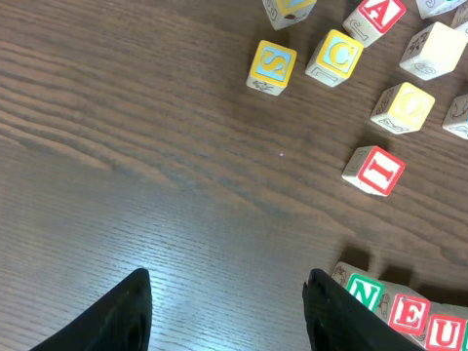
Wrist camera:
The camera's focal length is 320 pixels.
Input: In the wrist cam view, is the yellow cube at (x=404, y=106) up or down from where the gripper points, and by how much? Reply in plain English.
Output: Estimate: 1.2 cm up.
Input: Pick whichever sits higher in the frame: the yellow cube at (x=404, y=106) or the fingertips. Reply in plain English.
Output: In the frame, the yellow cube at (x=404, y=106) appears higher than the fingertips.
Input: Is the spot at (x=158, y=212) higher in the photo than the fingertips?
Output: Yes.
